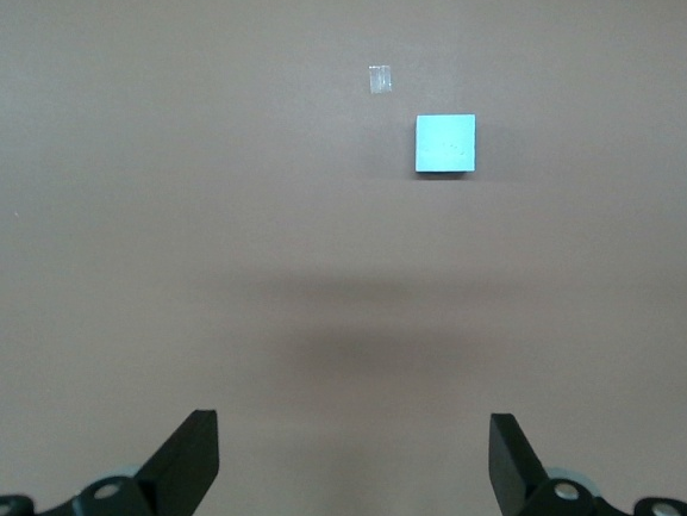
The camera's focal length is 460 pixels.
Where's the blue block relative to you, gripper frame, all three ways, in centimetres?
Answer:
Right by 7.6 centimeters / up by 15.1 centimeters / forward by 35.1 centimeters
